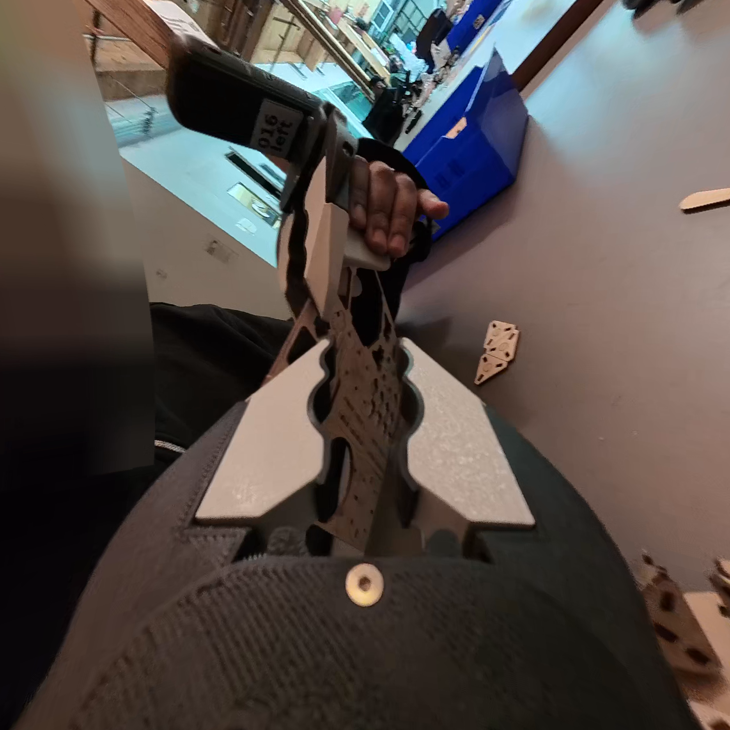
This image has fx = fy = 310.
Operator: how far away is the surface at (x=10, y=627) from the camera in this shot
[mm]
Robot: roughly 185 millimeters
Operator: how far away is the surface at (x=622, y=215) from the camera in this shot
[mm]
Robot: roughly 231 millimeters
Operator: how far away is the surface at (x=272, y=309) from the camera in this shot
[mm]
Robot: roughly 4322 millimeters
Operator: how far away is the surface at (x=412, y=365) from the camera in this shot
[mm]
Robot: roughly 112 millimeters
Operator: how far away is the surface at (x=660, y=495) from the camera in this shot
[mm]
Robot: roughly 132 millimeters
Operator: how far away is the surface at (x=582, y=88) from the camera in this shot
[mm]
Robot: roughly 386 millimeters
